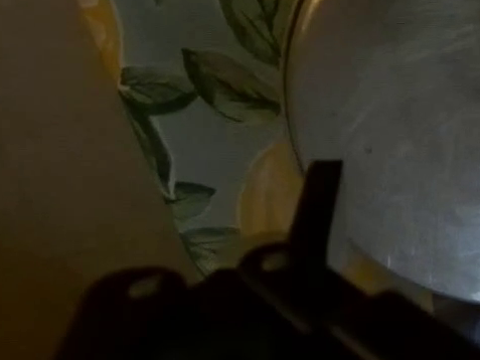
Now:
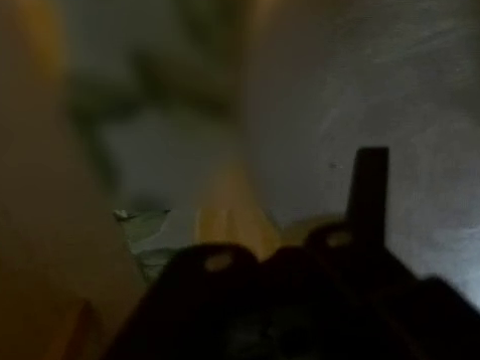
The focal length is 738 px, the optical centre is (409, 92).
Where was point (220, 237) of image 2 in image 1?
[259, 217]
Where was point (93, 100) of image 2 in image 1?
[147, 94]
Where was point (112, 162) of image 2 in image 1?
[163, 150]
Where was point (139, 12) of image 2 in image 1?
[190, 15]
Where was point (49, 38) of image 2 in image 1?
[110, 39]
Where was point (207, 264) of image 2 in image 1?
on the gripper
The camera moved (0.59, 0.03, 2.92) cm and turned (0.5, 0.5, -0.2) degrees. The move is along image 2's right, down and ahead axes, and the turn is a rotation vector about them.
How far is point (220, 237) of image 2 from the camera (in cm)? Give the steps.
In image 1: (259, 217)
Lens distortion: small
With the camera's turn undone = (259, 217) rotated by (-0.5, -0.5, 0.2) degrees = (252, 223)
Disparity in x = 252 - 220 = 32 px
Pixels from centre = 252 - 409 = -157 px
Depth = (focal length * move right - pixels from centre * move ahead) / disparity = (738 * 0.59 - (-157) * 2.92) / 32 = (435.42 - (-458.44)) / 32 = 893.86 / 32 = 27.9 cm
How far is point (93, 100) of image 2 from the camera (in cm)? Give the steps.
In image 1: (147, 94)
Lens distortion: small
With the camera's turn undone = (147, 94) rotated by (-0.5, -0.5, 0.2) degrees = (140, 100)
Disparity in x = 140 - 93 = 47 px
Pixels from centre = 140 - 409 = -269 px
Depth = (focal length * move right - pixels from centre * move ahead) / disparity = (738 * 0.59 - (-269) * 2.92) / 47 = (435.42 - (-785.48)) / 47 = 1220.9 / 47 = 26.0 cm
